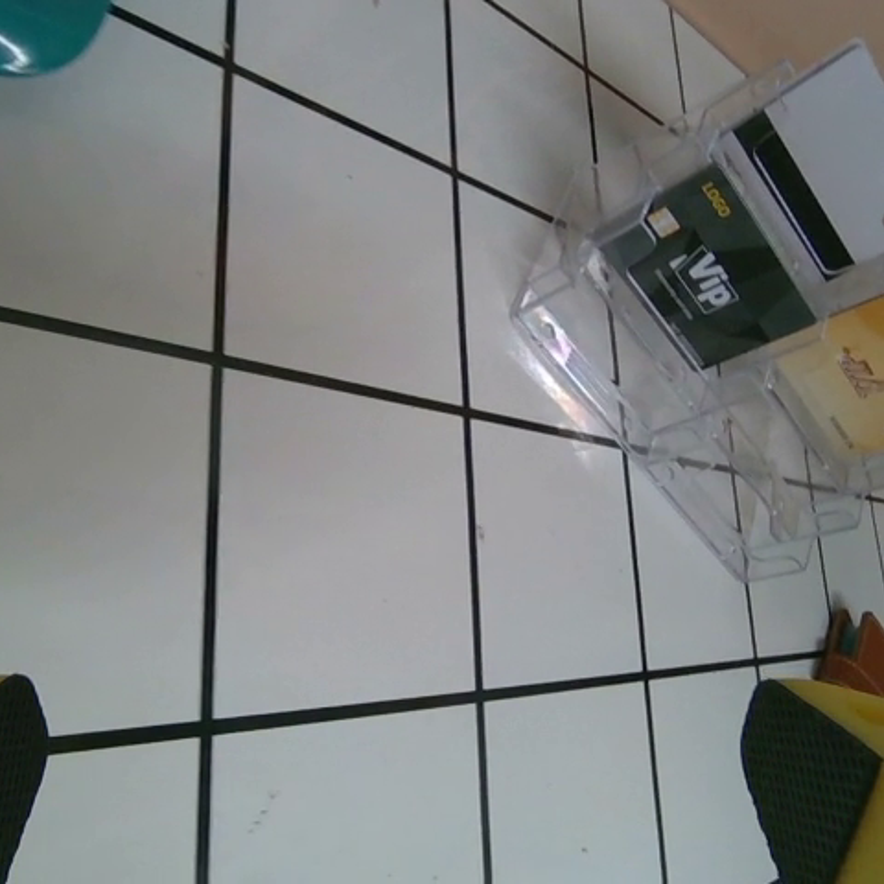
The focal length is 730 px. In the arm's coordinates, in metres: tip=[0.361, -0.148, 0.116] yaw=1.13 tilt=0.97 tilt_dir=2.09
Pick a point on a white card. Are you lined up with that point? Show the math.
White card: pixel (838, 139)
Spot straight below the gripper: (104, 686)
Error right in the image: about 0.228 m
Error up in the image: about 0.204 m
Image right, in the arm's axes = (cos(yaw), sin(yaw)) = (cos(1.13), sin(1.13)) = (0.427, 0.904)
Image up, in the arm's axes = (-sin(yaw), cos(yaw)) = (-0.904, 0.427)
Move = error right * image right + error up * image up = 0.228 * (0.427, 0.904) + 0.204 * (-0.904, 0.427) = (-0.087, 0.293) m
Goal = tip + move = (0.361, -0.148) + (-0.087, 0.293) = (0.274, 0.145) m
Distance to move = sqrt((-0.087)^2 + 0.293^2) = 0.306 m
Lined up (within 0.02 m)? 0.306 >= 0.02, so no
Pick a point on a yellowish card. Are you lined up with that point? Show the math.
Yellowish card: pixel (866, 378)
Spot straight below the gripper: (104, 686)
Error right in the image: about 0.308 m
Error up in the image: about 0.131 m
Image right, in the arm's axes = (cos(yaw), sin(yaw)) = (cos(1.13), sin(1.13)) = (0.427, 0.904)
Image up, in the arm's axes = (-sin(yaw), cos(yaw)) = (-0.904, 0.427)
Move = error right * image right + error up * image up = 0.308 * (0.427, 0.904) + 0.131 * (-0.904, 0.427) = (0.013, 0.334) m
Goal = tip + move = (0.361, -0.148) + (0.013, 0.334) = (0.374, 0.186) m
Distance to move = sqrt(0.013^2 + 0.334^2) = 0.334 m
Lined up (within 0.02 m)? 0.334 >= 0.02, so no
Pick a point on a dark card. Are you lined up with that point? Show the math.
Dark card: pixel (709, 286)
Spot straight below the gripper: (104, 686)
Error right in the image: about 0.212 m
Error up in the image: about 0.155 m
Image right, in the arm's axes = (cos(yaw), sin(yaw)) = (cos(1.13), sin(1.13)) = (0.427, 0.904)
Image up, in the arm's axes = (-sin(yaw), cos(yaw)) = (-0.904, 0.427)
Move = error right * image right + error up * image up = 0.212 * (0.427, 0.904) + 0.155 * (-0.904, 0.427) = (-0.050, 0.258) m
Goal = tip + move = (0.361, -0.148) + (-0.050, 0.258) = (0.311, 0.110) m
Distance to move = sqrt((-0.050)^2 + 0.258^2) = 0.263 m
Lined up (within 0.02 m)? 0.263 >= 0.02, so no
